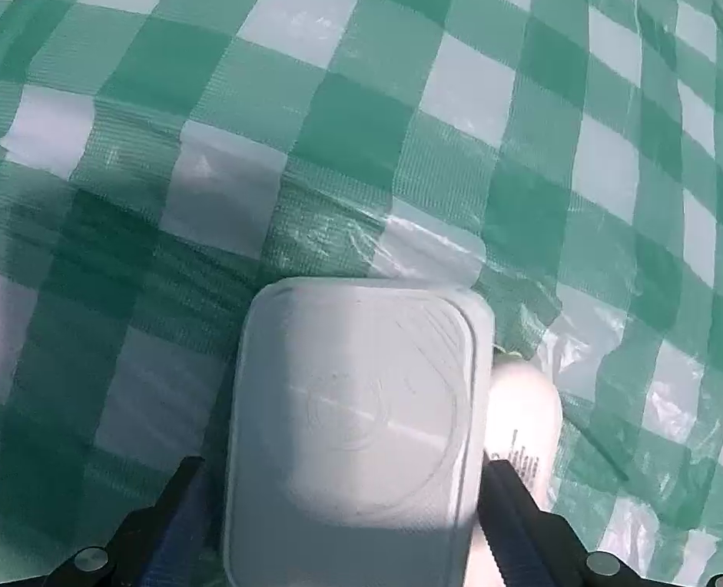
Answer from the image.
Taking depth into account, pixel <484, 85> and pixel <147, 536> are 0.169m apart.
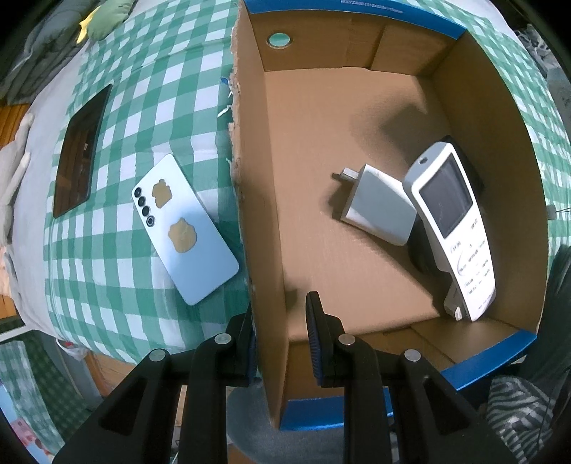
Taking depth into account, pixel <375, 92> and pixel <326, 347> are 0.244m apart.
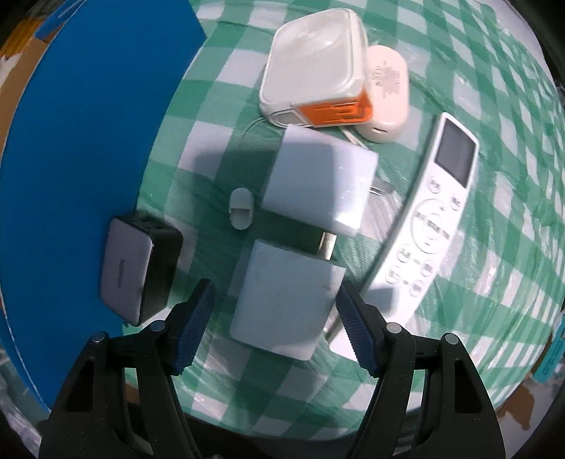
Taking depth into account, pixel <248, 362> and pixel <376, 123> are 0.179m apart.
